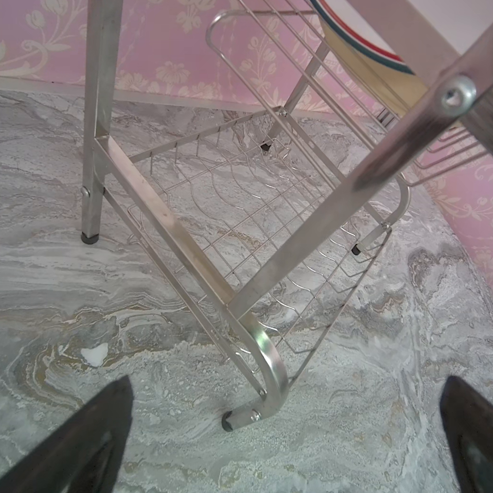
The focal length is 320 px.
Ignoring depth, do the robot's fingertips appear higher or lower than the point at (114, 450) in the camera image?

Higher.

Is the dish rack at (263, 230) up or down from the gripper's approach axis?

Down.

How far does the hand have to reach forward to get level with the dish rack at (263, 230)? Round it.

Roughly 34 cm.

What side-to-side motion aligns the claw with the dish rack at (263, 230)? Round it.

Left 3 cm.

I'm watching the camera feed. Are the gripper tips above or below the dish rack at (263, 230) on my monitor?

Below.

